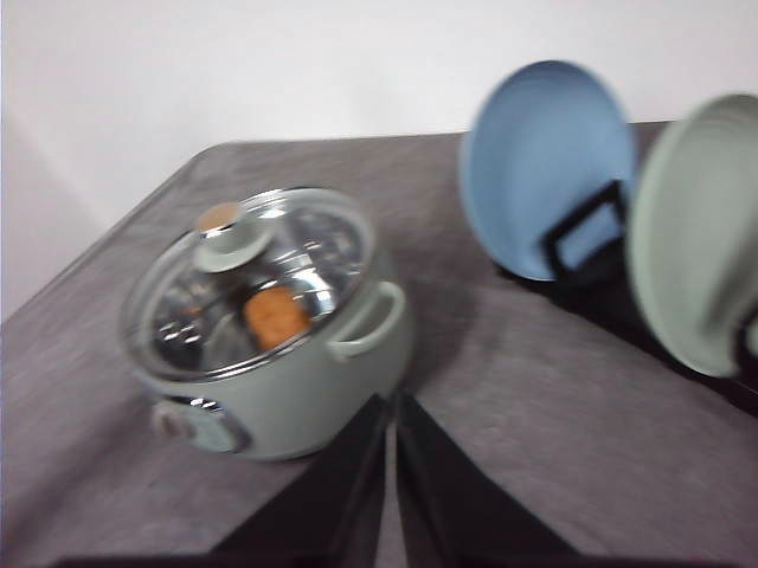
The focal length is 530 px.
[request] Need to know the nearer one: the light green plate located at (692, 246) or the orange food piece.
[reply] light green plate
